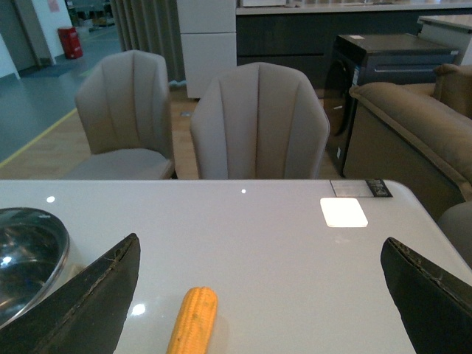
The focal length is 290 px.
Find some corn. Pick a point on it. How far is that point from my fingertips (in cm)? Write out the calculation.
Where the fingertips would meet: pixel (259, 246), depth ≈ 10.0 cm
Corn: pixel (193, 319), depth ≈ 38.0 cm
Forward = object depth - fingertip depth = 38.0 - 10.0 = 28.0 cm
Right of the fingertips ≈ -6.3 cm
Down from the fingertips ≈ 15.8 cm
Straight-line distance = sqrt(forward^2 + right^2 + down^2) = sqrt(28.0^2 + (-6.3)^2 + 15.8^2) = 32.8 cm
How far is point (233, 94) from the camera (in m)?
0.997
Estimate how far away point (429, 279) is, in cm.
7.8
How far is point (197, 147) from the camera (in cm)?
98.9
